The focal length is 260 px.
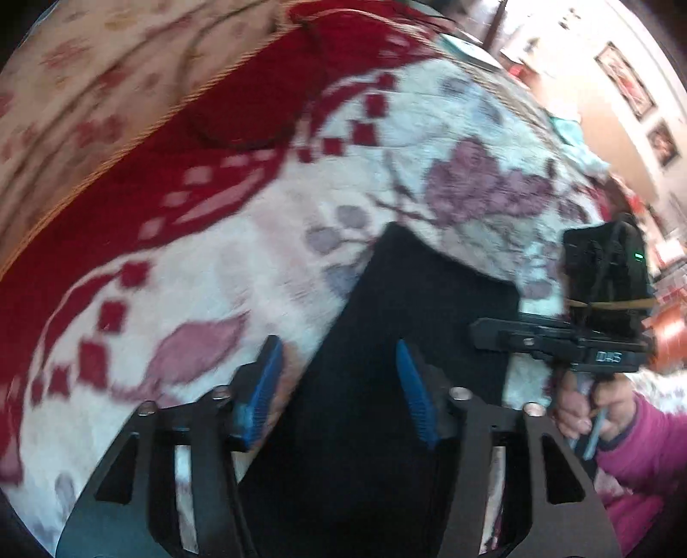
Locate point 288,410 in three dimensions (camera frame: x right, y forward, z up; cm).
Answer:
(-2.4, 11.2, -6.1)

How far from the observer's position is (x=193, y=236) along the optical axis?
0.476 ft

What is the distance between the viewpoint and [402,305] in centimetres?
14.4

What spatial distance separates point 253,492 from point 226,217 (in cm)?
15.8

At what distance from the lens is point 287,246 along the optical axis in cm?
15.9

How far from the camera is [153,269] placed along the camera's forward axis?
0.127 m

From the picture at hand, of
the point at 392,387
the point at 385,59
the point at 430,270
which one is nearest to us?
the point at 392,387

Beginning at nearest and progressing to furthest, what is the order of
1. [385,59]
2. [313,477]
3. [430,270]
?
1. [313,477]
2. [430,270]
3. [385,59]

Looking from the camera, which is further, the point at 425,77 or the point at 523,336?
the point at 425,77

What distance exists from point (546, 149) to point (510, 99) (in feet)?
0.288

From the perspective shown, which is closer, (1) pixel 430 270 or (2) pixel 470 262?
(1) pixel 430 270

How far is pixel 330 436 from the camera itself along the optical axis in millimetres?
109

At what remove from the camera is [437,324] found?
0.464 ft

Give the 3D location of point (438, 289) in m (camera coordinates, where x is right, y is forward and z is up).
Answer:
(0.059, 0.152, -0.005)

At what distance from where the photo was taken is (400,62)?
18.8 centimetres

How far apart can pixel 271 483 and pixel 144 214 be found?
0.182 m

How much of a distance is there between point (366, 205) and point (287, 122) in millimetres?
110

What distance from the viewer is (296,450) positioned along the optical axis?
0.336ft

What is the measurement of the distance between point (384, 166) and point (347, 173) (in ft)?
0.116

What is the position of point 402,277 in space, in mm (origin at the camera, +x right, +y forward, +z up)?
(36, 152, 2)

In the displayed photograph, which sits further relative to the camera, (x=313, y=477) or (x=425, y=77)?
(x=425, y=77)

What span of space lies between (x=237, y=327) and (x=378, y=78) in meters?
0.241

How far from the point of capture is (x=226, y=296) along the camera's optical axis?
0.432 feet
